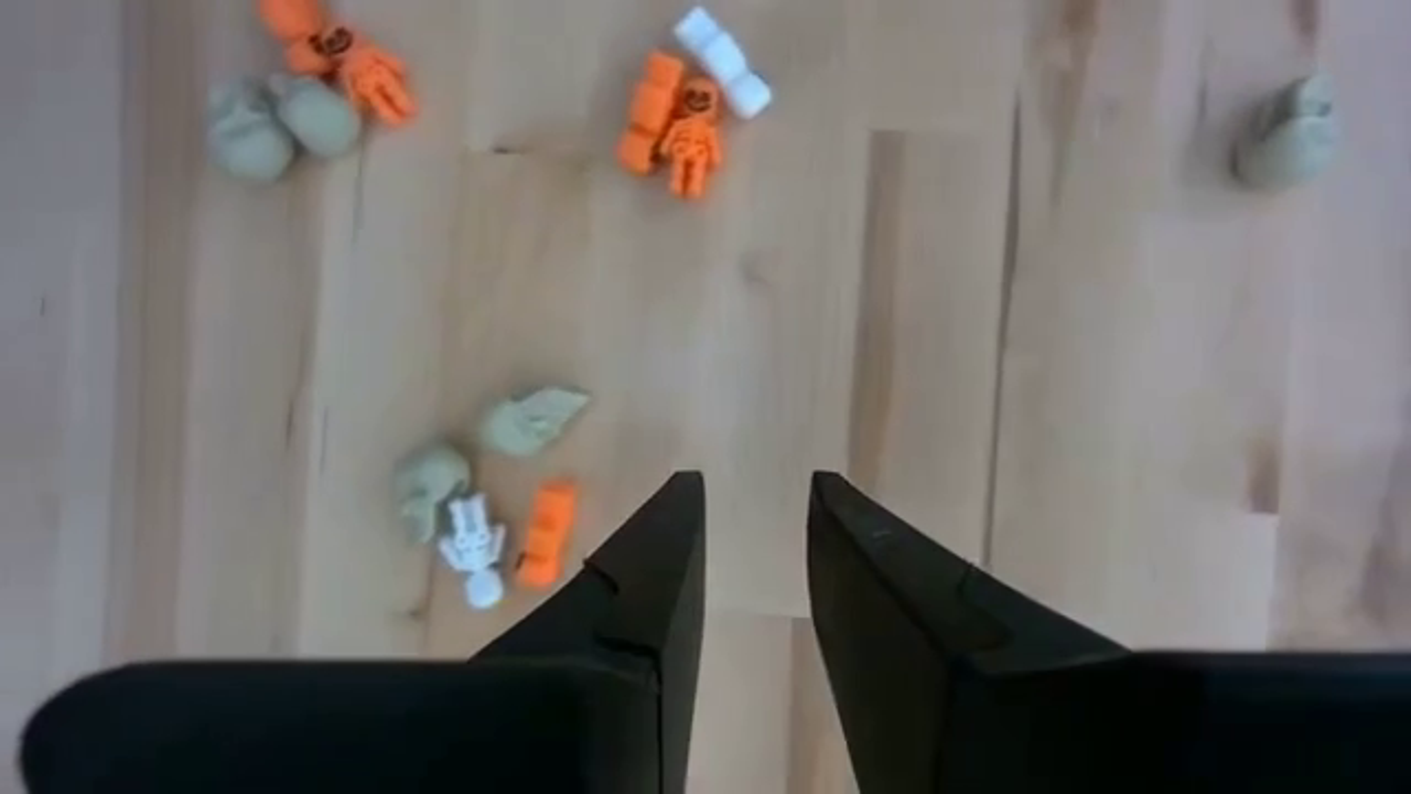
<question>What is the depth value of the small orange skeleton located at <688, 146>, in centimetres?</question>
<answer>22 cm</answer>
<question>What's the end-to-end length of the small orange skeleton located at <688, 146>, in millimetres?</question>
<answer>35 mm</answer>
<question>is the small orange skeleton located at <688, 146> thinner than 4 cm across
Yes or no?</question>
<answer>yes</answer>
